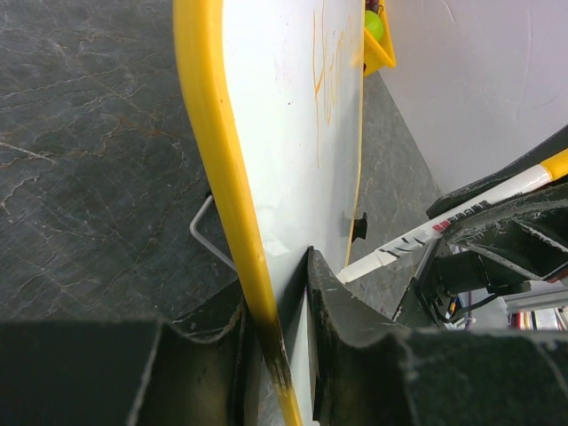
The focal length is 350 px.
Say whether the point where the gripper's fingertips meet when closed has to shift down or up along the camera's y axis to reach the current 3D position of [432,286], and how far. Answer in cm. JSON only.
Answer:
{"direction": "down", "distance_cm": 9.2}

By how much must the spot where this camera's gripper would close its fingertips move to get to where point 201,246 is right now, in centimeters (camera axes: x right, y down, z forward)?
(-6.5, 0.5, 11.7)

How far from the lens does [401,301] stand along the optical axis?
0.467 metres

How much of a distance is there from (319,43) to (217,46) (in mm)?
97

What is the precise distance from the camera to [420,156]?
0.762 meters

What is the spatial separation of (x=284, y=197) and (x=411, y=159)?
2.179ft

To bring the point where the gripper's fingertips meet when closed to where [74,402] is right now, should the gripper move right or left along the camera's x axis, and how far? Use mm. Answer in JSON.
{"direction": "left", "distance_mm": 16}

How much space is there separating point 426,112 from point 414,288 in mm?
430

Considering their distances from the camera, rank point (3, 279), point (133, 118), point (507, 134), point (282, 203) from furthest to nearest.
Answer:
point (507, 134) → point (133, 118) → point (3, 279) → point (282, 203)

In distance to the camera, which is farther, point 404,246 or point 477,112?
point 477,112

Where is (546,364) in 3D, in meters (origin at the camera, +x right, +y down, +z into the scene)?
(0.024, 0.014, 0.033)

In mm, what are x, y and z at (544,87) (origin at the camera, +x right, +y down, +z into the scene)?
(474, -235, 640)

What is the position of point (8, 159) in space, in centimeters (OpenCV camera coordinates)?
(-15.7, -3.1, 19.2)

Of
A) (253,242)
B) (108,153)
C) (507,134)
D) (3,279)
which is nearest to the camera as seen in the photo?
(253,242)

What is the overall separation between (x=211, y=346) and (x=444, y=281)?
1.913ft

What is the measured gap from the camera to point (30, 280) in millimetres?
181

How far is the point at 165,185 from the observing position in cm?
26.2

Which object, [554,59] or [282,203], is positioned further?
[554,59]

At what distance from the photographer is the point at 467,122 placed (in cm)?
72.3

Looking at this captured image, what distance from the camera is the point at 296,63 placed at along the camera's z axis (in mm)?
108

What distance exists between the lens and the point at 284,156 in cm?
10.2

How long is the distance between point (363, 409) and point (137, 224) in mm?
219

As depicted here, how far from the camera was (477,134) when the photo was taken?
72.2cm

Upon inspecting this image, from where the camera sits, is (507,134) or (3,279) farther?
(507,134)

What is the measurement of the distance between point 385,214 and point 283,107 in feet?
1.490

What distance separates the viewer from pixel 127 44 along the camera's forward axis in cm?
28.1

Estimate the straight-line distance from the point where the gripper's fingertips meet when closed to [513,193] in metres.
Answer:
0.122
